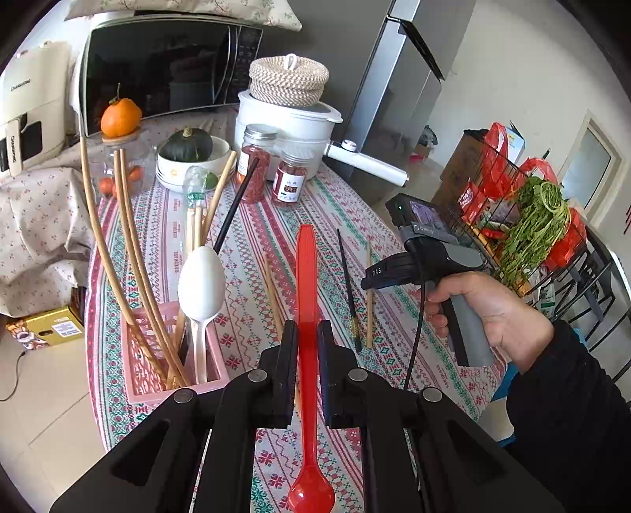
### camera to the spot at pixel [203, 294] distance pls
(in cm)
14.7 centimetres.

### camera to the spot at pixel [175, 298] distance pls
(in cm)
28.1 centimetres.

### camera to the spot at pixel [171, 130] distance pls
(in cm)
47.9 centimetres.

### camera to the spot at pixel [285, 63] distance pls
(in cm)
37.2 centimetres.

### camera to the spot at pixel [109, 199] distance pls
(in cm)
35.0 centimetres.

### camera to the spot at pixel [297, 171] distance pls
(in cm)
40.9 centimetres.

